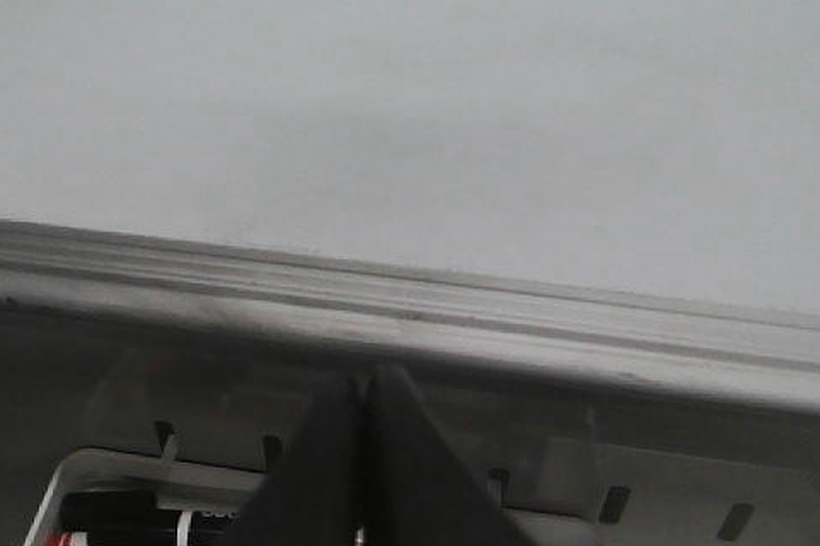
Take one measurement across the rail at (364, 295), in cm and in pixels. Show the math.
Physical size ≈ 2.0 cm
Edge pixels: (359, 345), (368, 265)
Size in pixels = √((368 - 359)² + (345 - 265)²) = 81 px
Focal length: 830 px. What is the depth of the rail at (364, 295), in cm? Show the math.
Depth = focal length · physical size / size in pixels = 830 · 2.0 / 81 = 20.5 cm
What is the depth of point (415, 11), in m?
0.20
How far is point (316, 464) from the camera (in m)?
0.09
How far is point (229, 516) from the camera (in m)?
0.31
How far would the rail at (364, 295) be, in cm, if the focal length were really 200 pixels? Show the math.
Depth = focal length · physical size / size in pixels = 200 · 2.0 / 81 = 4.9 cm
